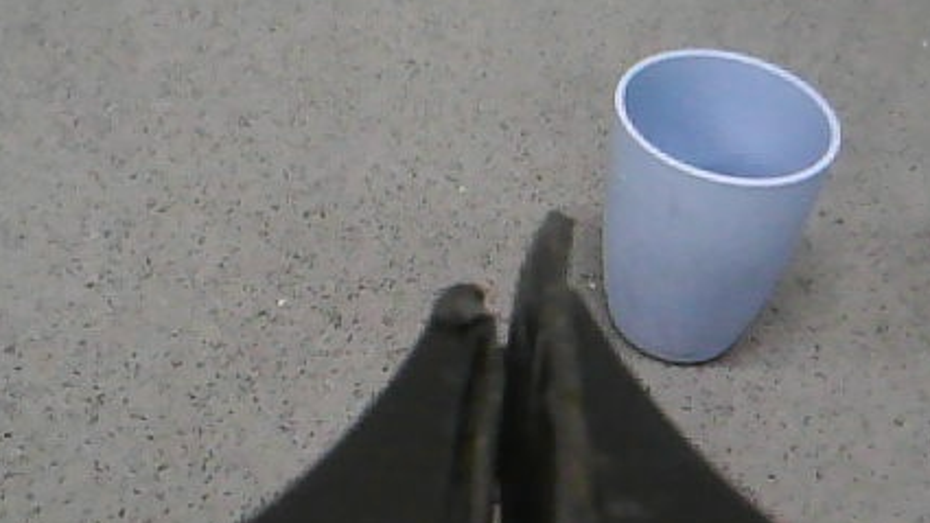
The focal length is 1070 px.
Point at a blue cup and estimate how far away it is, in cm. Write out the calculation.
Pixel: (727, 141)
Endpoints: (704, 360), (733, 53)
Apparent size = √((733 - 704)² + (360 - 53)²) = 308 px
Real size ≈ 11.7 cm
Depth = focal length × real size / apparent size = 1070 × 11.7 / 308 = 40.6 cm
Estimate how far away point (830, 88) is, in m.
0.585
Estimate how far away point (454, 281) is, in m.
0.441
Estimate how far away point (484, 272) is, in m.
0.447
